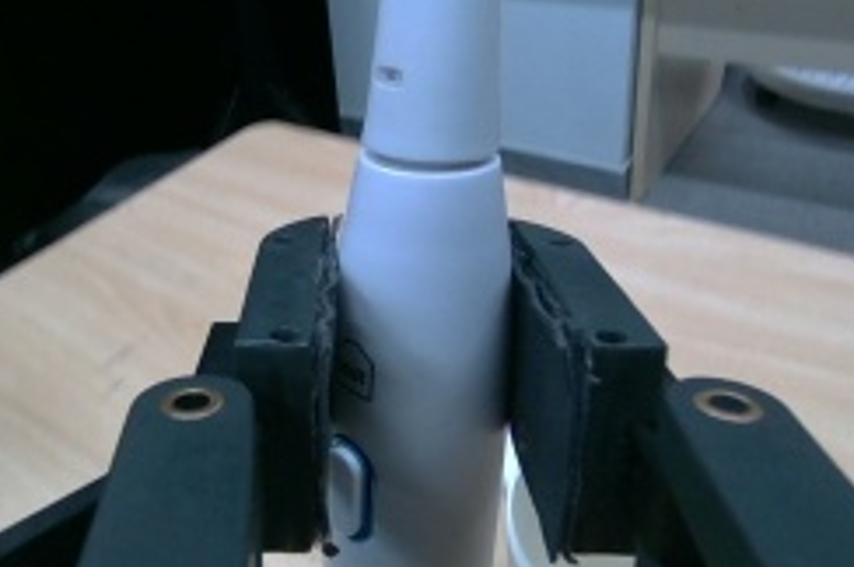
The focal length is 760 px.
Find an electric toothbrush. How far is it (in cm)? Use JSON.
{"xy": [421, 229], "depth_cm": 8.7}
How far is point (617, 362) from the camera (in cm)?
7.2
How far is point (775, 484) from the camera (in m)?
0.06
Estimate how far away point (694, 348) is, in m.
0.39
